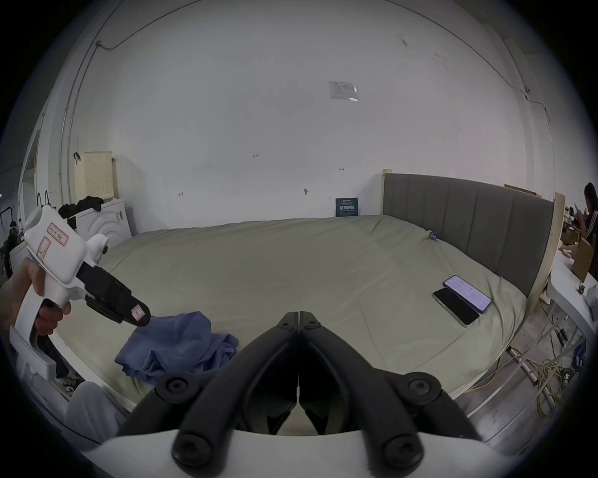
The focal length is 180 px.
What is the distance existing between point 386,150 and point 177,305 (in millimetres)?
1560

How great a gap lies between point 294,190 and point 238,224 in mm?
464

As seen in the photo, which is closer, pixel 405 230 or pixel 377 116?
pixel 405 230

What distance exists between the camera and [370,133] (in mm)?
1126

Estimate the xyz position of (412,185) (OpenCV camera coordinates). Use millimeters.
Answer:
(635, -304, 837)

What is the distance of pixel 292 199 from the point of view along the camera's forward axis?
49.86 inches

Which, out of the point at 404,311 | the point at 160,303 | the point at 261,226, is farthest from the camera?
the point at 261,226

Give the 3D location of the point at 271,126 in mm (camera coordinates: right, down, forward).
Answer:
(-196, -794, 1077)

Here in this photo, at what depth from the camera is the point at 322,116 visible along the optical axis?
107.2 cm

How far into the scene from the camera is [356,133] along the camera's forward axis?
112.3cm

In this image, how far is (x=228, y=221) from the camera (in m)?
1.284

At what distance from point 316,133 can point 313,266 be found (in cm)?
100.8

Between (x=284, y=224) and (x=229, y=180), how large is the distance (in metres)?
0.551

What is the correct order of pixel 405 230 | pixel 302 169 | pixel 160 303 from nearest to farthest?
pixel 160 303 → pixel 405 230 → pixel 302 169

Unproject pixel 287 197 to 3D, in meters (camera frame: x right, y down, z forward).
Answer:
(-0.089, -0.302, 1.260)

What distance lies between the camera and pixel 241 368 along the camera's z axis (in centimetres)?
5.4

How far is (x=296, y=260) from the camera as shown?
62.6 centimetres

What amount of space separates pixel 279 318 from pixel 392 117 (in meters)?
1.579

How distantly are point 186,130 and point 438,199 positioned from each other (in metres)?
1.687

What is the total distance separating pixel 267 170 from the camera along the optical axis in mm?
1185

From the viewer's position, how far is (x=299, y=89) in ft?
3.232

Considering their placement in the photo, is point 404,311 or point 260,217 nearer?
point 404,311

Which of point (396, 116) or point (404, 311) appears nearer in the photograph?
point (404, 311)
